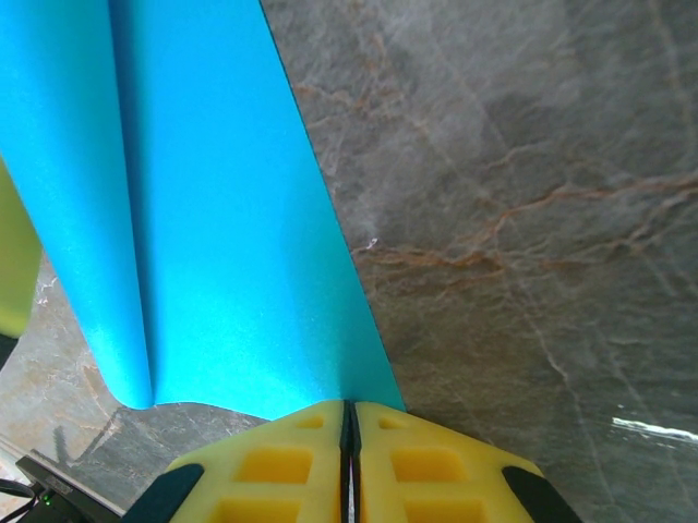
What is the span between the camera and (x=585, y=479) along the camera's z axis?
0.07 m

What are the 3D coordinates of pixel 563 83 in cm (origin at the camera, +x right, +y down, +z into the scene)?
(2.1, -1.8, 4.3)

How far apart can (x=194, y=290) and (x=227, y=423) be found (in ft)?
0.18

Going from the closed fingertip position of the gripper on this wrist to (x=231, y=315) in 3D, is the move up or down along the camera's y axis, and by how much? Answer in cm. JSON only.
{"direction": "up", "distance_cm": 2.2}

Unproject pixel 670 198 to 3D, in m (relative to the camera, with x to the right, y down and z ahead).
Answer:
(0.032, -0.006, 0.043)

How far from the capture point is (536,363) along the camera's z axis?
0.06m

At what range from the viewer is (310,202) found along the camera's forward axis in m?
0.07

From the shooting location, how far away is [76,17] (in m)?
0.06

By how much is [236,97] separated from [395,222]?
1.18 inches

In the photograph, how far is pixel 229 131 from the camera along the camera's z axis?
6.7cm

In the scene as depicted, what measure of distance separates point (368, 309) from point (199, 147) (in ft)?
0.13

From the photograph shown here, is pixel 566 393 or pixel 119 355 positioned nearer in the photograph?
pixel 566 393

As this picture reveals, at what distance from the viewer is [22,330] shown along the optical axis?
96 mm

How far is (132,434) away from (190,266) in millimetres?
143

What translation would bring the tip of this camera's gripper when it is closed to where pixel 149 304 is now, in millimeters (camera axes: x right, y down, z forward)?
(-53, -23, 16)

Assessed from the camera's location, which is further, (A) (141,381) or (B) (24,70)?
(A) (141,381)

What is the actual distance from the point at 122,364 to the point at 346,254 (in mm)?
86

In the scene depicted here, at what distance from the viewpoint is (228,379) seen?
0.369 feet

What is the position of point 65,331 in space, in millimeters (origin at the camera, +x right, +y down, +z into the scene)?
(-111, 29, 163)

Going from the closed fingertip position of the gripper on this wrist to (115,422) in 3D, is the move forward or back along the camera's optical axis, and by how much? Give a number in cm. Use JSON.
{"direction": "forward", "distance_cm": 10.4}

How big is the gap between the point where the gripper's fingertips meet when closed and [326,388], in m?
0.009

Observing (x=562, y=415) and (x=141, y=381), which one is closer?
(x=562, y=415)

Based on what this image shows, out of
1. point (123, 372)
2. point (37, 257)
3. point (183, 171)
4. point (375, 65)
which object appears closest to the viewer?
point (375, 65)

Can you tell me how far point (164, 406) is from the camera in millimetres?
152

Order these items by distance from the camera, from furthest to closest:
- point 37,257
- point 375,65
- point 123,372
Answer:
point 123,372
point 37,257
point 375,65

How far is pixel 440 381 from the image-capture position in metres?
0.07

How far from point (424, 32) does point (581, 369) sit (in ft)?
0.16
